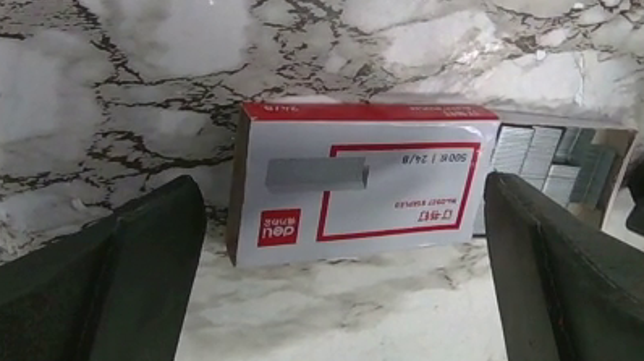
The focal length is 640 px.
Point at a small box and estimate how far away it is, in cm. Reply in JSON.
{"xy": [337, 180], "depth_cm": 15.5}
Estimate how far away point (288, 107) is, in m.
0.15
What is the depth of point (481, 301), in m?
0.21
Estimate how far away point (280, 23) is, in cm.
14.6
